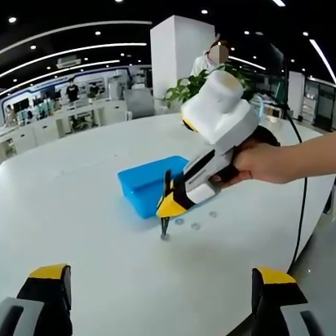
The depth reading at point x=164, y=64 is 273.2 cm.
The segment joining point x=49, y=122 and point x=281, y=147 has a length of 259.6 cm.
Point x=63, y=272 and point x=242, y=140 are 19.5 cm apart.
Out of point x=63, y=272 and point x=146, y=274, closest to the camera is point x=63, y=272.
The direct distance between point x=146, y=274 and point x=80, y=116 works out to 469.5 cm.
